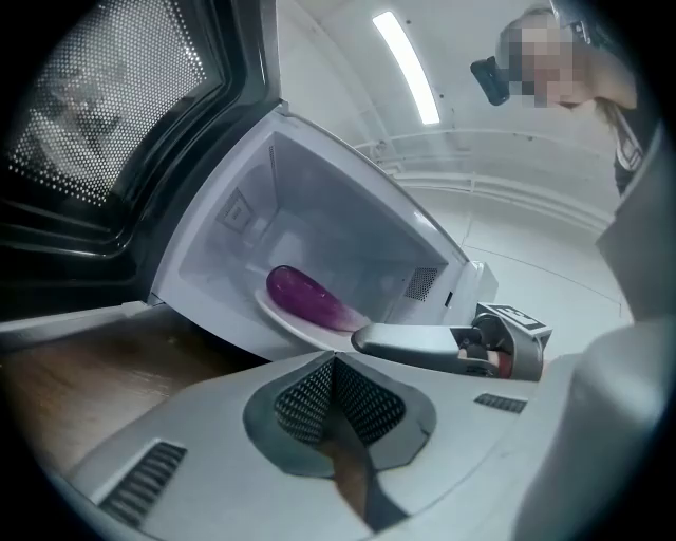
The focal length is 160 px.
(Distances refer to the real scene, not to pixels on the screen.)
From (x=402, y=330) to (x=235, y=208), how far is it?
27.1 cm

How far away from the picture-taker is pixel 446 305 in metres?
0.205

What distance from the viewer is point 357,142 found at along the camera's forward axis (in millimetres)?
2429

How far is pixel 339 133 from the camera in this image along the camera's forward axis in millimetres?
2411

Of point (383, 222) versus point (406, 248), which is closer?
point (383, 222)

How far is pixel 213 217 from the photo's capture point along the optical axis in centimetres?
12.2

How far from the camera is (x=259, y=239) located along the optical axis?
1.153 feet

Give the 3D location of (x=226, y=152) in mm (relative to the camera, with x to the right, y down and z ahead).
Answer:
(-98, -103, 103)

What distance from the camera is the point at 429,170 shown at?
84.22 inches

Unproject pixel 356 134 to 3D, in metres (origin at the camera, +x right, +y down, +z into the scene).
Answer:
(0.320, -2.389, 2.292)

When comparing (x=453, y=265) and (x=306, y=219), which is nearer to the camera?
(x=453, y=265)

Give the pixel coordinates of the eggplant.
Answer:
[301,296]

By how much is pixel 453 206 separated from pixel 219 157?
2727 millimetres

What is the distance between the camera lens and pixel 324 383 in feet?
0.289

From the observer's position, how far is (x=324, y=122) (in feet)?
7.461

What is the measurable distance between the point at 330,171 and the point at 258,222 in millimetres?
236

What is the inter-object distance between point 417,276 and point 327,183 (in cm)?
19.6

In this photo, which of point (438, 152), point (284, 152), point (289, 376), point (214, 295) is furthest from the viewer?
point (438, 152)
